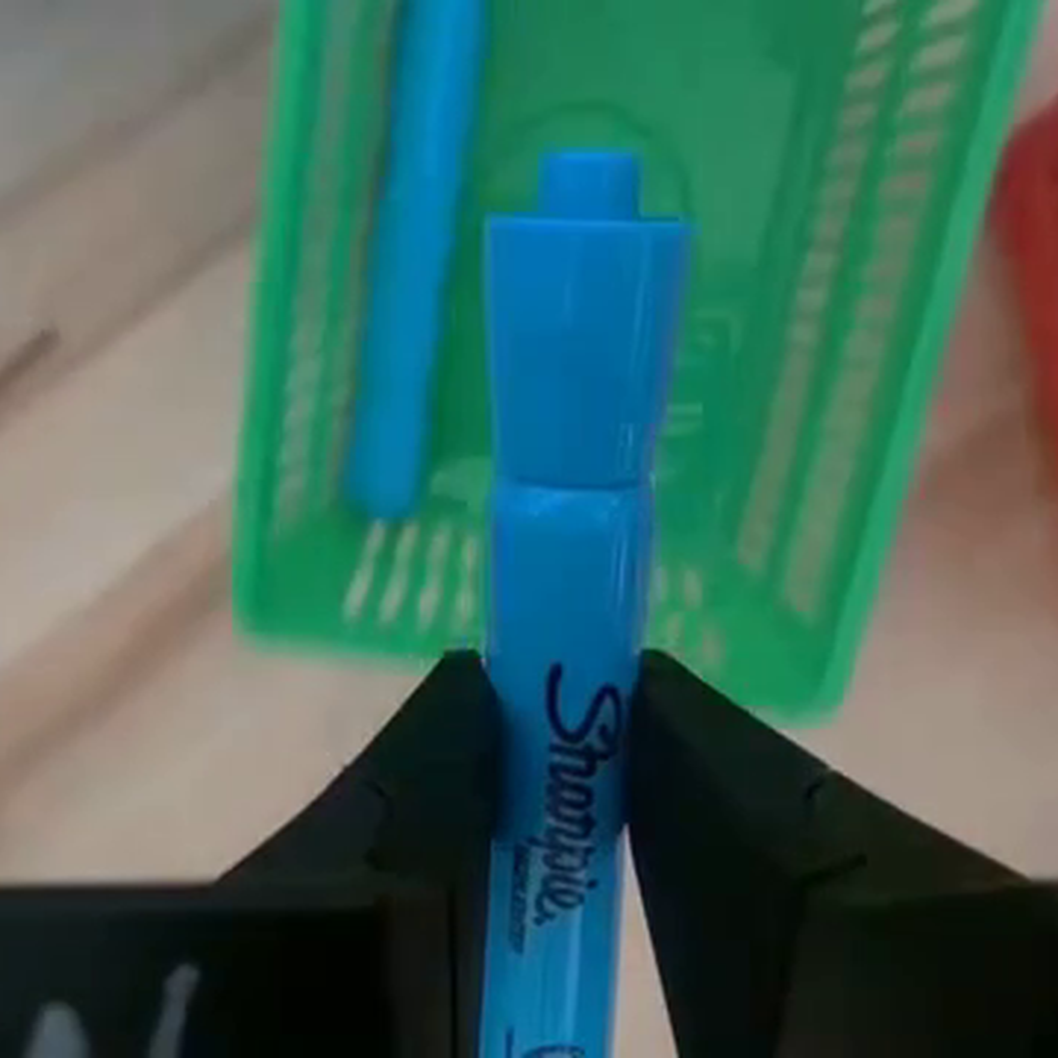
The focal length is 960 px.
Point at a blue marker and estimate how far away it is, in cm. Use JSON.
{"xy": [439, 171], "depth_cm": 18.9}
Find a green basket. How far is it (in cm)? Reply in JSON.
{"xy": [809, 113], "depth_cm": 19.7}
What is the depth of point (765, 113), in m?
0.20
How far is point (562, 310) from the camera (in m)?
0.08
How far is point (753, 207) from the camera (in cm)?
20.3
